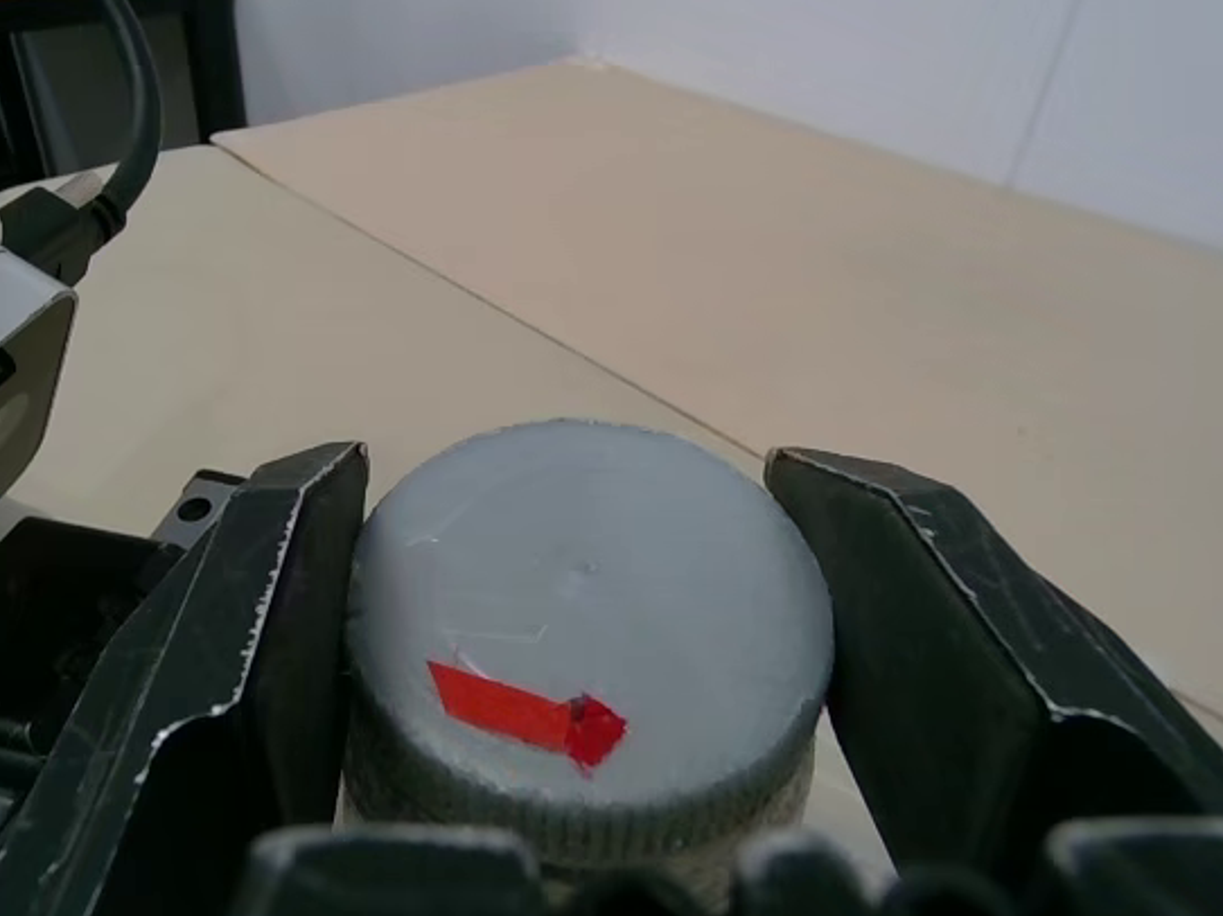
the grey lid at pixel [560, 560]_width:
43 millimeters
